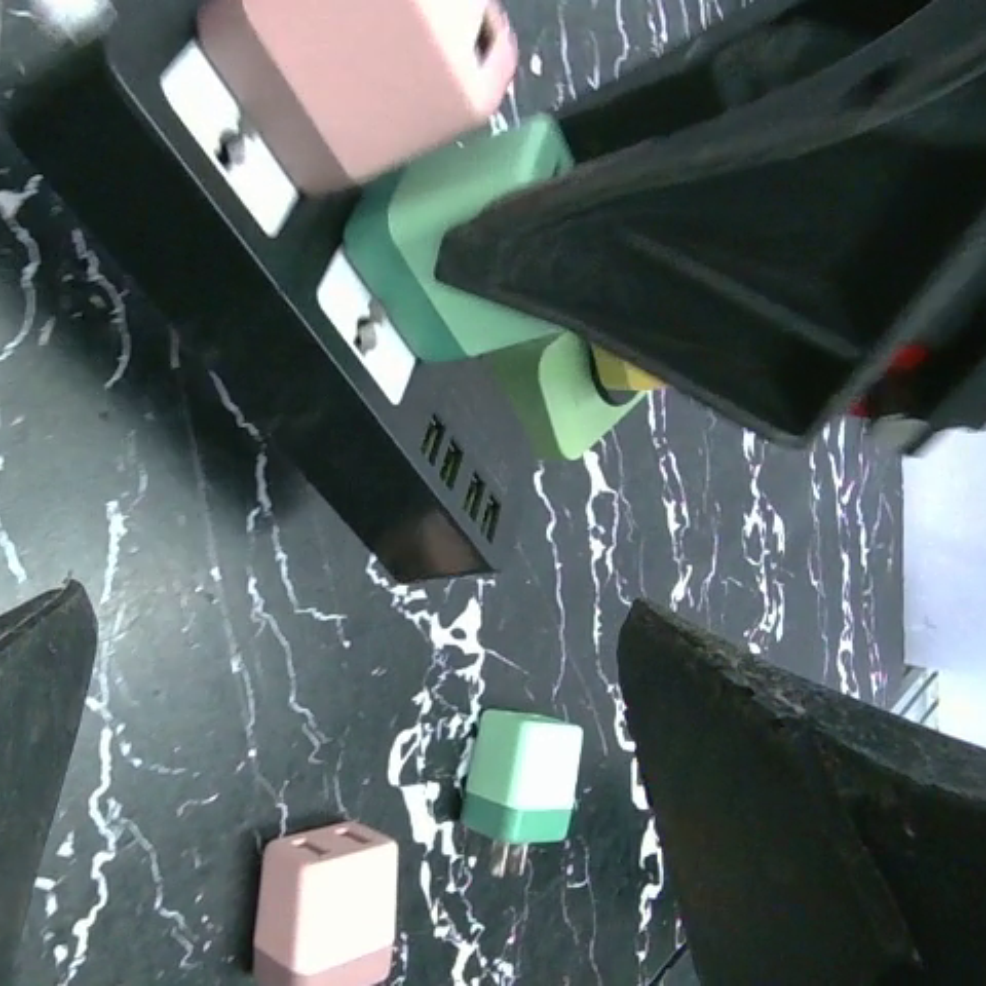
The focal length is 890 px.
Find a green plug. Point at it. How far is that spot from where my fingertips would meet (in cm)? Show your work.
Where the fingertips would meet: at (347, 607), depth ≈ 14.9 cm
Green plug: at (520, 791), depth ≈ 32.7 cm
Ahead = object depth - fingertip depth = 32.7 - 14.9 = 17.8 cm
Right of the fingertips ≈ 6.1 cm
Down from the fingertips ≈ 8.9 cm
Straight-line distance = √(ahead² + right² + down²) = √(17.8² + 6.1² + 8.9²) = 20.8 cm
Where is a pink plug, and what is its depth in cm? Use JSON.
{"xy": [362, 77], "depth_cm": 15.6}
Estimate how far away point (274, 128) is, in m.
0.171
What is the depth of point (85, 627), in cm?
14.9
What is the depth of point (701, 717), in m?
0.110
